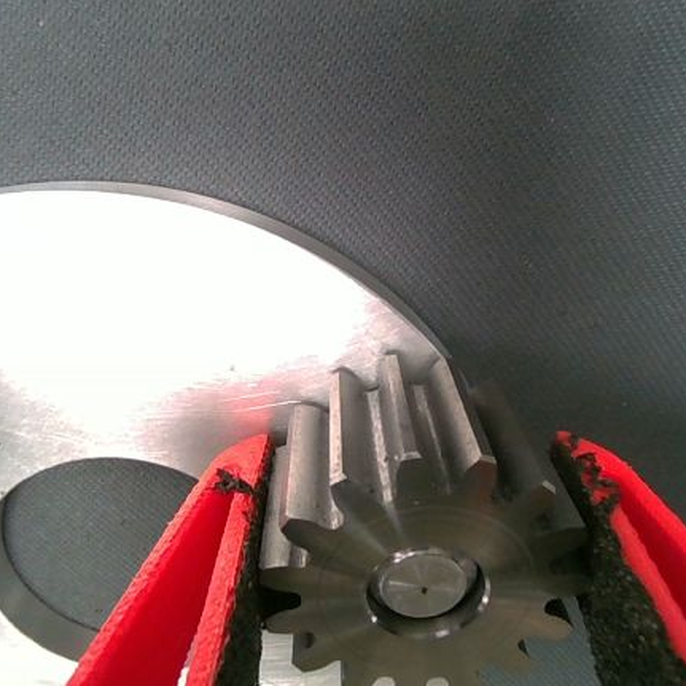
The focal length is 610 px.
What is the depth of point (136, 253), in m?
0.087
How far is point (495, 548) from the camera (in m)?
0.076
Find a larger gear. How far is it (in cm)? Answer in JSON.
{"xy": [420, 530], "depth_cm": 7.4}
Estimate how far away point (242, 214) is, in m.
0.087
